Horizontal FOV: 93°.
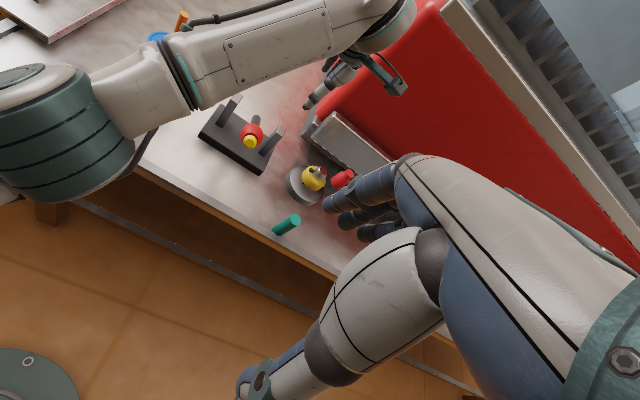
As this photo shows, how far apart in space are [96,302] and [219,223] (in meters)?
0.600

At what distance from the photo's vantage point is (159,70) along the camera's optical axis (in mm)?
252

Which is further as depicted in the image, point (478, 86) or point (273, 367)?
point (478, 86)

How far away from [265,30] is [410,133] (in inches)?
27.81

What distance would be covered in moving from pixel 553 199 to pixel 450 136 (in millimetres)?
435

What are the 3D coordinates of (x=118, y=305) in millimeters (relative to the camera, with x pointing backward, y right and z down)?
(-1177, -785, 411)

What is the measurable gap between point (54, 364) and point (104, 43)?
3.291 feet

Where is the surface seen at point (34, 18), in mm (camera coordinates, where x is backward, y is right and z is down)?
(-589, -557, -354)

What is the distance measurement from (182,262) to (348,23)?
4.407ft

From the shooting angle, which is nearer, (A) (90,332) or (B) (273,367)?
(B) (273,367)

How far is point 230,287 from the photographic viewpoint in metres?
1.473

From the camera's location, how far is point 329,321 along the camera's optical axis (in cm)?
9.2

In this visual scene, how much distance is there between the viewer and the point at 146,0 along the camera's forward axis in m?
0.818

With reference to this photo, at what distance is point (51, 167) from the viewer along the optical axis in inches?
8.57

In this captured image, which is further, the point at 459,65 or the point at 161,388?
the point at 161,388

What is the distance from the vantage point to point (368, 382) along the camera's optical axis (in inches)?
68.38

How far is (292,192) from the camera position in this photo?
0.839 meters

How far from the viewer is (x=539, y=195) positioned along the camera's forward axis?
989mm

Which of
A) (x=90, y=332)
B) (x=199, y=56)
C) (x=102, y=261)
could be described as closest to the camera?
(x=199, y=56)

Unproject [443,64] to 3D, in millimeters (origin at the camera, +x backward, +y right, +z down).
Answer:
(-740, 302, -332)

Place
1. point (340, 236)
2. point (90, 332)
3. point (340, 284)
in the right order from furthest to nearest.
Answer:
point (90, 332), point (340, 236), point (340, 284)

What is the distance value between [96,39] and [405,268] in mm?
888

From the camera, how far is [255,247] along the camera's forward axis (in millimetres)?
1646
